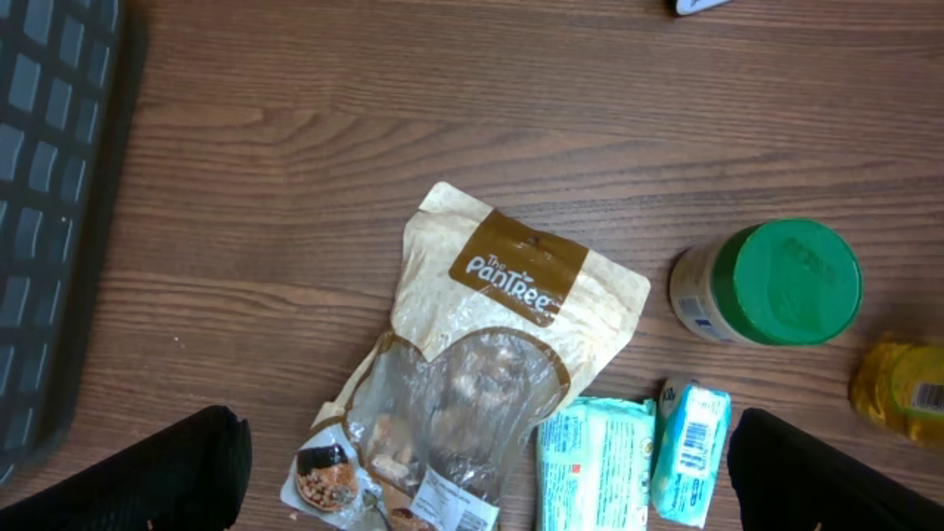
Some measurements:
Prompt: Treating the picture as a map oriented with north at the top, which is further south: the snack pouch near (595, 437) or the green-lidded jar?
(A) the green-lidded jar
(B) the snack pouch
Response: (B) the snack pouch

Prompt: Switching this landscape shot to portrait by rotating it 90 degrees to the left, is the snack pouch above or below the green-lidded jar?
(A) above
(B) below
Response: (B) below

